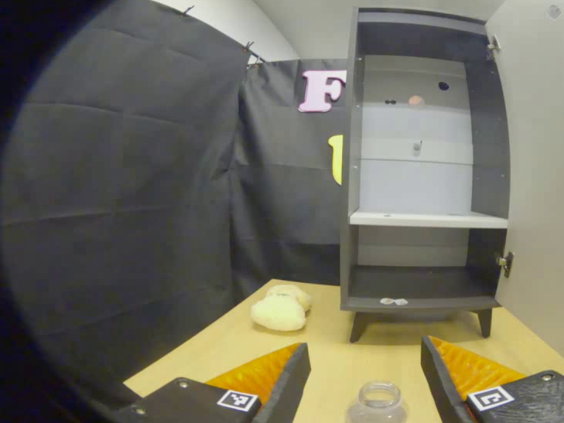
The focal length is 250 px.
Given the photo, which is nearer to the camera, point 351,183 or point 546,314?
point 546,314

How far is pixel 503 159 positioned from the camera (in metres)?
0.400

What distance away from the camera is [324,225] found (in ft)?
4.029

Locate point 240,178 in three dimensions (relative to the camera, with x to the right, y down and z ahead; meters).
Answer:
(-0.235, -0.205, 1.359)

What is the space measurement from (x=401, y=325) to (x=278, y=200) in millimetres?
905

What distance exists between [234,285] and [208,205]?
0.510 m

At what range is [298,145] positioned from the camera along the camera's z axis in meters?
1.330

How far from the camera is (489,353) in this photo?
32.7 cm

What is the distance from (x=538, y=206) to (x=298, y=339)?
2.127 feet

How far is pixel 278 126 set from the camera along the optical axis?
4.480 feet

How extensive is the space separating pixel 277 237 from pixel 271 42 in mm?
2842

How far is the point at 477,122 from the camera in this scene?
53.8cm

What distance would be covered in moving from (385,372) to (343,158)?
530mm

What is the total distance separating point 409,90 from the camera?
2.188 ft

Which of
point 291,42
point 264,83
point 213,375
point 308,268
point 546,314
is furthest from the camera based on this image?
point 291,42

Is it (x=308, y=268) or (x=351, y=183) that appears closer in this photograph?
(x=351, y=183)

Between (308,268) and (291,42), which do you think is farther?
(291,42)

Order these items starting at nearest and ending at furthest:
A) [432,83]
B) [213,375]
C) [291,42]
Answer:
[213,375] → [432,83] → [291,42]

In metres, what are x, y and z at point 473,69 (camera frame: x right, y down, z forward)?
(0.576, -0.558, 0.505)

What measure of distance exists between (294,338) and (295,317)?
0.066 m

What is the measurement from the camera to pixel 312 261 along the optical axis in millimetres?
1247

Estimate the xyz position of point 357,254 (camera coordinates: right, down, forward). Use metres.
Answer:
(0.216, 0.144, 0.690)

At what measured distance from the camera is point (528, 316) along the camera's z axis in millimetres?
237
